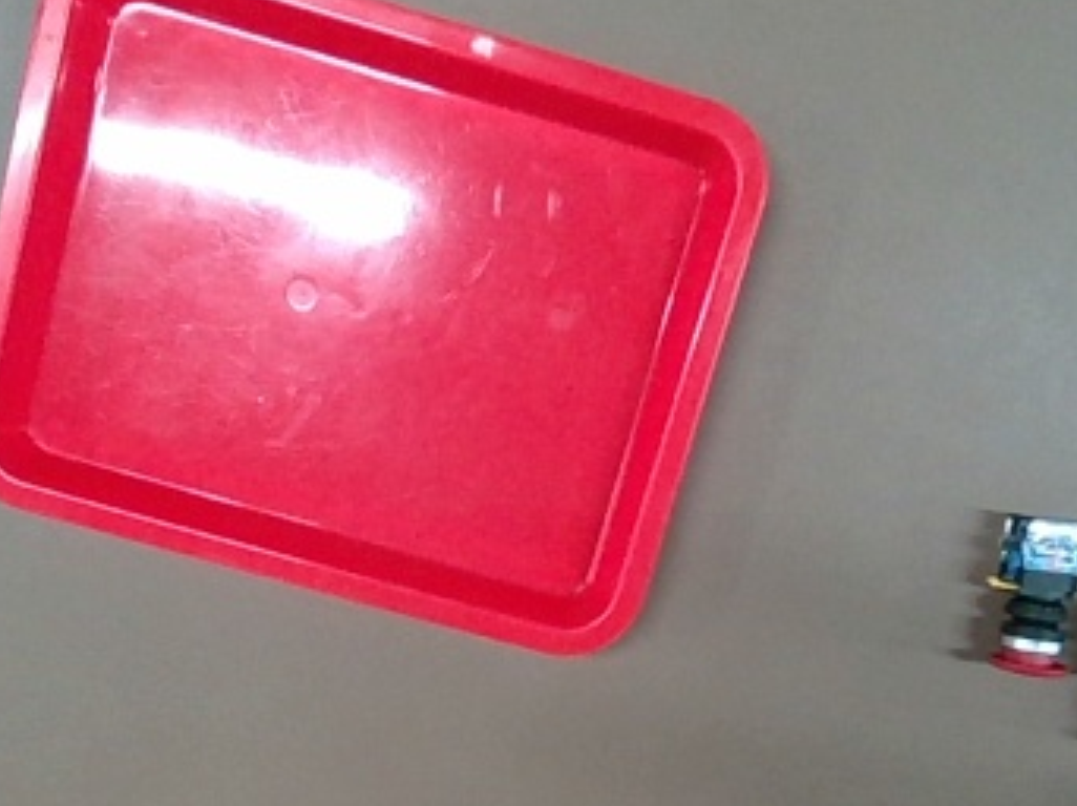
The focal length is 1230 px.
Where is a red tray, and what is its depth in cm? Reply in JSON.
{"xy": [360, 297], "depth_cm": 58.5}
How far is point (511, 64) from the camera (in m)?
0.54
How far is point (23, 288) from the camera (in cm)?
56.2
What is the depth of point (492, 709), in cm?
62.9
